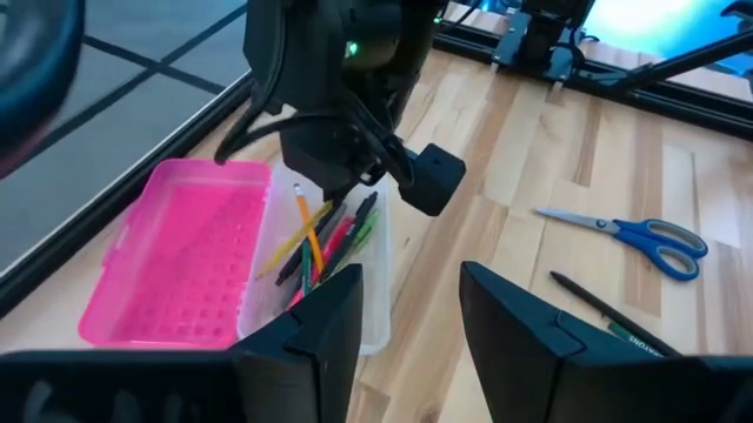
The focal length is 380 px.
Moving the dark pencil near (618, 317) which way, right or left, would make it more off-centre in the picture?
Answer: Right
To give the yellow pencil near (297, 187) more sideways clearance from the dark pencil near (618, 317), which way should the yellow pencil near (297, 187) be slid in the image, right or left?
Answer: Left
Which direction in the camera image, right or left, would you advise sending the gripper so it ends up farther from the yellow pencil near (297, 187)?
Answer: Right
